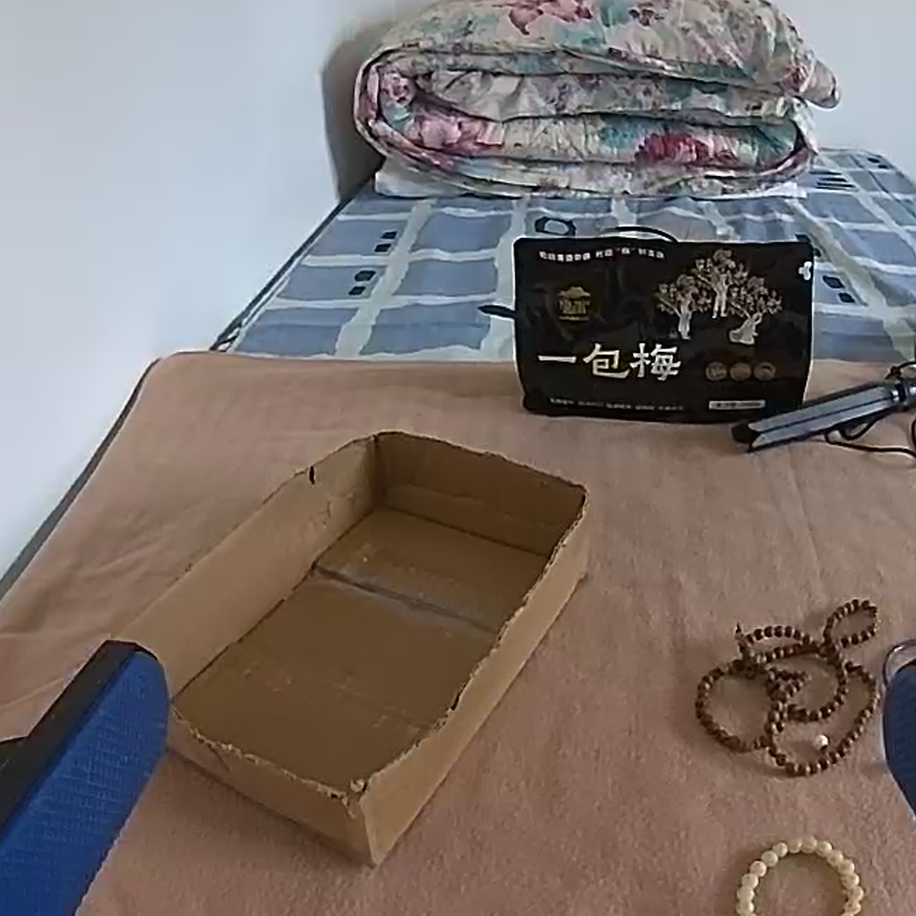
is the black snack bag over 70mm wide Yes.
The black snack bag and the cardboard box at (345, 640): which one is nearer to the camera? The cardboard box.
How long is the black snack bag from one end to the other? 236mm.
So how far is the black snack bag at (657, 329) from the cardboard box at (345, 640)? 346mm.
